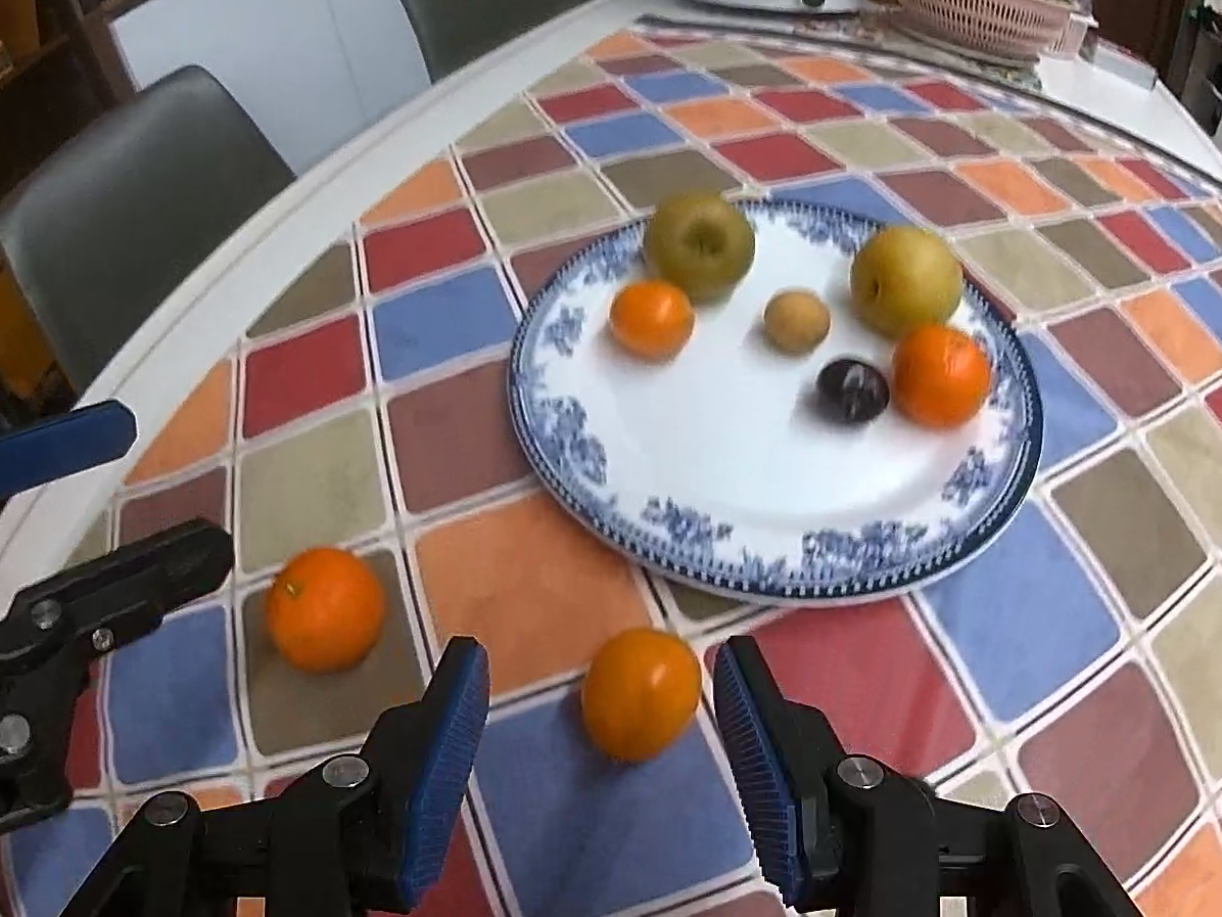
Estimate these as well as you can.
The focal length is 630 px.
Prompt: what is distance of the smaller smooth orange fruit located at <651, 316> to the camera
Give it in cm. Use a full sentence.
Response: The z-distance from the camera to the smaller smooth orange fruit located at <651, 316> is 23.8 cm.

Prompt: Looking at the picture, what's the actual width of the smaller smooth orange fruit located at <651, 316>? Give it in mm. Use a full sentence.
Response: The physical width of the smaller smooth orange fruit located at <651, 316> comes out to 33 mm.

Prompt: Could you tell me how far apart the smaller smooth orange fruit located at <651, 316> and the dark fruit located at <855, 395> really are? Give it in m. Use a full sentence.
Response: The distance from the smaller smooth orange fruit located at <651, 316> to the dark fruit located at <855, 395> is 0.083 m.

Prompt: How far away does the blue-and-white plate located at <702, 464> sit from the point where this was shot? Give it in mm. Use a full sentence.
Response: The blue-and-white plate located at <702, 464> is at a depth of 224 mm.

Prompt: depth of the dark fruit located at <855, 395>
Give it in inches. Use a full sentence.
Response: From where the picture was taken, the dark fruit located at <855, 395> is about 8.4 in away.

